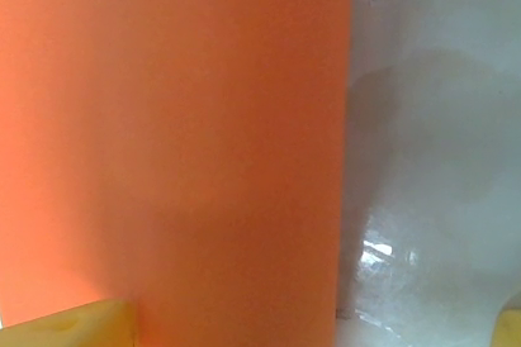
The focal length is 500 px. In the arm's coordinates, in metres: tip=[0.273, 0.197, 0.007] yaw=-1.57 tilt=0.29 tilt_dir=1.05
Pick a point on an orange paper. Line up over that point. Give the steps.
Orange paper: at (155, 79)
Where the gripper would land: (323, 322)
Error right in the image ≈ -0.024 m
Error up in the image ≈ 0.047 m
Image right, in the arm's axes = (cos(yaw), sin(yaw)) = (cos(-1.57), sin(-1.57)) = (0.001, -1.000)
Image up, in the arm's axes = (-sin(yaw), cos(yaw)) = (1.000, 0.001)
Move = error right × image right + error up × image up = -0.024 × (0.001, -1.000) + 0.047 × (1.000, 0.001) = (0.047, 0.024) m
Target = tip + move = (0.273, 0.197) + (0.047, 0.024) = (0.320, 0.221) m
Length of the move = √(0.047² + 0.024²) = 0.053 m
Lined up already (within 0.02 m)? 0.053 ≥ 0.02, so no
